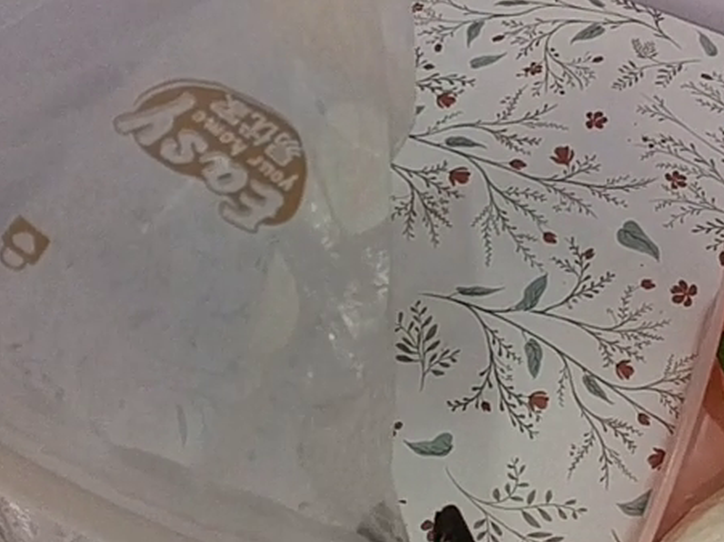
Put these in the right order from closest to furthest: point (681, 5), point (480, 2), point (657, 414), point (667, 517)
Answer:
point (667, 517)
point (657, 414)
point (681, 5)
point (480, 2)

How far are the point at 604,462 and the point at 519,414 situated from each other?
0.186 feet

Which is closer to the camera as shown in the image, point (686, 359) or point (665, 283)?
point (686, 359)

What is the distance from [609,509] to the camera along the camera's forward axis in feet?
0.839

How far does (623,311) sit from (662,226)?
64 mm

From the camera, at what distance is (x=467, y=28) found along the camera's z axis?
0.433 m

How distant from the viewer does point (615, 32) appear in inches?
14.97

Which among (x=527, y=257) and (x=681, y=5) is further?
(x=681, y=5)

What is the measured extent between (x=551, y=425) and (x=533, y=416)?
1.2 cm

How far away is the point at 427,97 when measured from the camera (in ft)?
1.358

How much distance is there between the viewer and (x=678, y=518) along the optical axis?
23.6 cm

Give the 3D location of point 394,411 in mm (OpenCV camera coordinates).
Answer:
(19, 84, 321)

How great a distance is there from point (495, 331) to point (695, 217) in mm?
151

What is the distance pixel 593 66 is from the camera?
1.228 feet

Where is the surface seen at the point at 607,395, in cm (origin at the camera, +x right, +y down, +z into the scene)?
(13.7, 7.2, 28.2)

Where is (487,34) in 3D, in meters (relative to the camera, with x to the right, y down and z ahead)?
(0.104, -0.200, 0.423)

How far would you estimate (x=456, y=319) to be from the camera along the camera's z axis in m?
0.333

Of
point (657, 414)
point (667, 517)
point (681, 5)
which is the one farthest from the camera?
point (681, 5)

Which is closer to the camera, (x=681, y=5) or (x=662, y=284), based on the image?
(x=662, y=284)

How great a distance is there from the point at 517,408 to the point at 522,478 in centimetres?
4.1

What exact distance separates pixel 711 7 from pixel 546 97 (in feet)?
0.575

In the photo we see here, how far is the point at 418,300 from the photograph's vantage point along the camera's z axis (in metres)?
0.346

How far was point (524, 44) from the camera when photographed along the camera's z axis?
40.6cm
